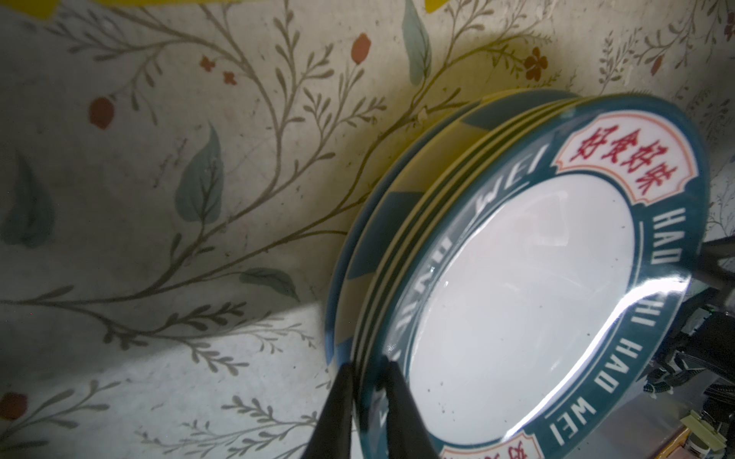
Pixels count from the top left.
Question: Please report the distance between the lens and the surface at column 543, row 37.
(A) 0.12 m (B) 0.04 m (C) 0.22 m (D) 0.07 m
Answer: (A)

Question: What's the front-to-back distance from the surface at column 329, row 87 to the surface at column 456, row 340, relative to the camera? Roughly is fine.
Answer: 0.03 m

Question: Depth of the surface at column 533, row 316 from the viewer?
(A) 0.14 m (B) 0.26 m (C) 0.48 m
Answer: (A)

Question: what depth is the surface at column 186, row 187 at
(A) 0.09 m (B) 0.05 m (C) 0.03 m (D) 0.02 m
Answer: (A)

